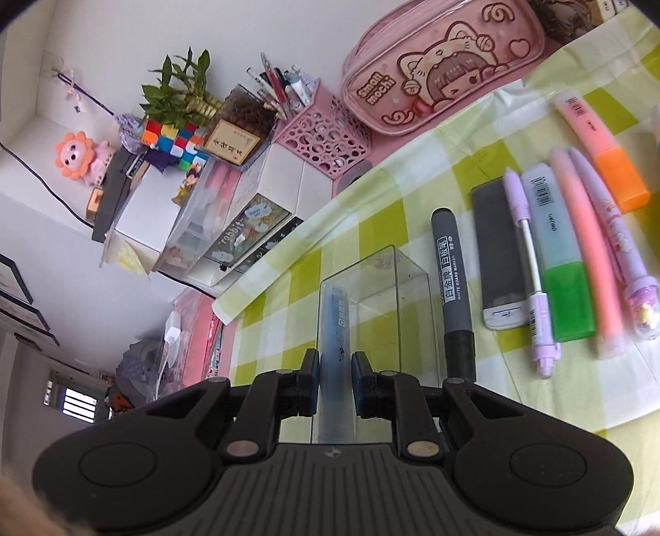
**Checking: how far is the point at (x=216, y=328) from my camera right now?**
0.656 meters

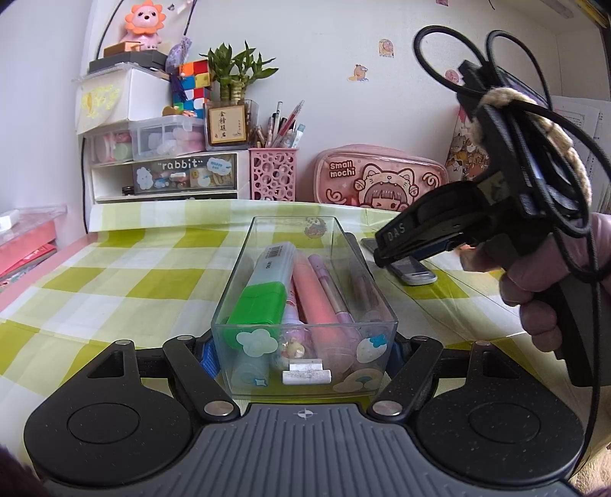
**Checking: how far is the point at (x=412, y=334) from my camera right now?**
0.162 meters

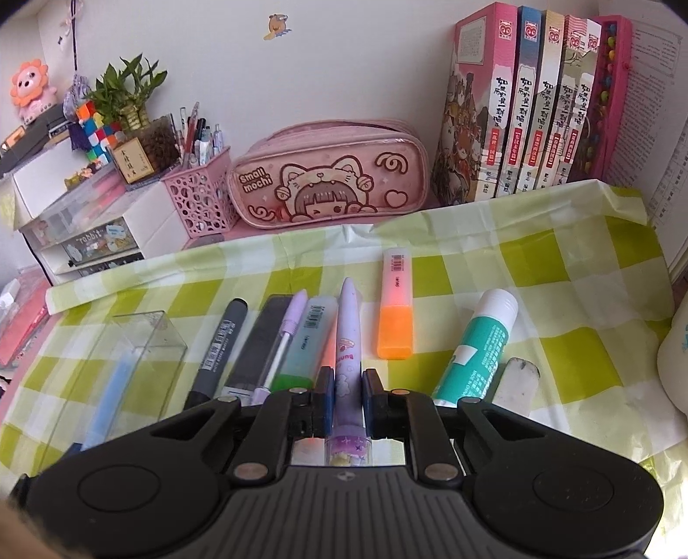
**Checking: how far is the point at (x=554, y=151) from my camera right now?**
0.205 meters

